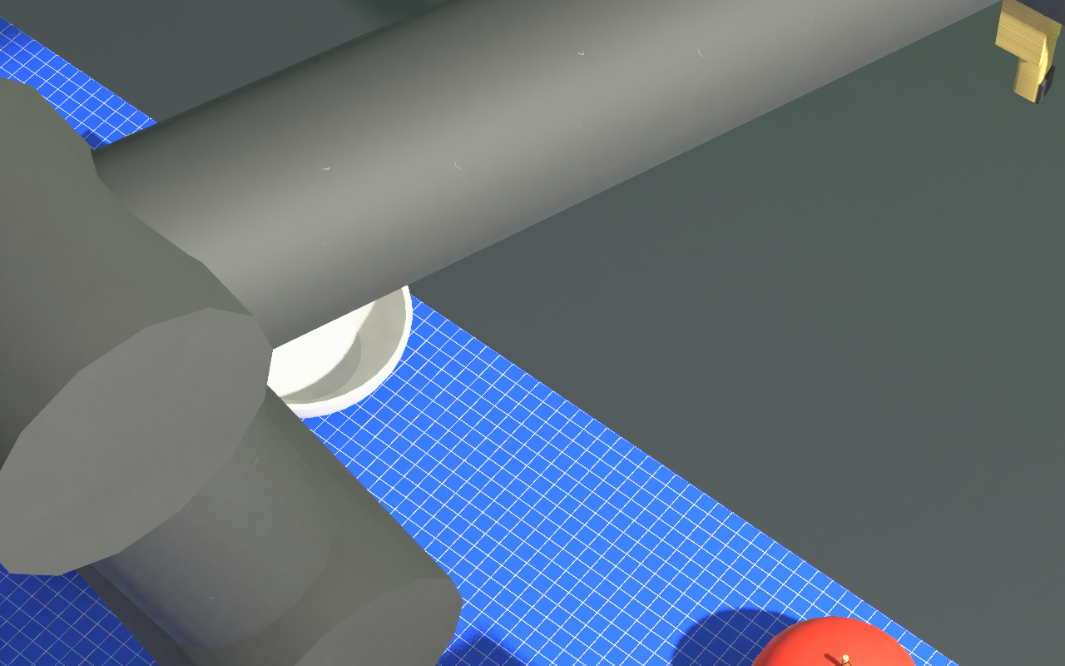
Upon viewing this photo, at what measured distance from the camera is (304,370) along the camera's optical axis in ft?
4.515

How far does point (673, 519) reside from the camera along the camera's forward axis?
4.389ft

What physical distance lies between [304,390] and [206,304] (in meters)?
0.537

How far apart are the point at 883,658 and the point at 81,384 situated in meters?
0.507

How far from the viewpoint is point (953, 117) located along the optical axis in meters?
2.262

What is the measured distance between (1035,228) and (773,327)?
0.743 ft

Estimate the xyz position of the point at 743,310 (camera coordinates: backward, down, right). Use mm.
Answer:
(-2154, -17, 158)

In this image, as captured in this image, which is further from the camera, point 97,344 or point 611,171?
point 611,171

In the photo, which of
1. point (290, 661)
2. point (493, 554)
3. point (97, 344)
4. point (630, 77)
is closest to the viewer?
point (97, 344)

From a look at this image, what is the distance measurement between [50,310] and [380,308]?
1.866ft

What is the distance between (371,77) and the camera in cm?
90.6

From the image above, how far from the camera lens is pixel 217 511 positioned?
958mm

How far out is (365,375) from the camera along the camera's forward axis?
137.0cm

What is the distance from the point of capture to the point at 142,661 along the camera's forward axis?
1.292 meters

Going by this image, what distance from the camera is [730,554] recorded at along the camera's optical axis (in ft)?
4.357

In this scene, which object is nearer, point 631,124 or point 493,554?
point 631,124

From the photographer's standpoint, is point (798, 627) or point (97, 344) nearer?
point (97, 344)

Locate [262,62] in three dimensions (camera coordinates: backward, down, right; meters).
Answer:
(-2.282, -0.215, -0.215)

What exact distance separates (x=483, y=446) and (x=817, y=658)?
0.718ft

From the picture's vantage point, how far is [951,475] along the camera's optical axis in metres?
2.076

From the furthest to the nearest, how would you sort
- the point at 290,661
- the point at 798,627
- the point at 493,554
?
the point at 493,554 → the point at 798,627 → the point at 290,661

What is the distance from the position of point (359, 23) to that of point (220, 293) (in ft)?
4.837

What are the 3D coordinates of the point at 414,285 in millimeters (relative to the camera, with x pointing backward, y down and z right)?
(-2163, -36, -89)
